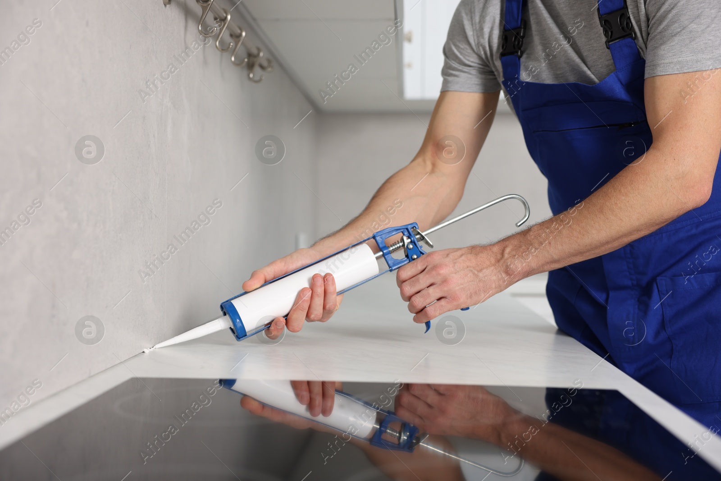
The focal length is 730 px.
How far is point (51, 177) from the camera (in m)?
0.706
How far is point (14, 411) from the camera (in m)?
0.678
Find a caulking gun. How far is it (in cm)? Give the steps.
Pixel: (336, 263)
Edges: (146, 350), (521, 197)
Apparent span = √((521 − 146)² + (350 − 197)²) = 405 px
True span ≈ 50.0 cm
Depth = focal length × true span ÷ apparent span = 730 × 50.0 ÷ 405 = 90.1 cm
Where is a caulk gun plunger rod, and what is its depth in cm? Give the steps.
Pixel: (465, 216)
Edges: (376, 253), (527, 201)
Apparent span = √((527 − 376)² + (253 − 201)²) = 160 px
True span ≈ 20.9 cm
Depth = focal length × true span ÷ apparent span = 730 × 20.9 ÷ 160 = 95.4 cm
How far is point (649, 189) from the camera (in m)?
0.853
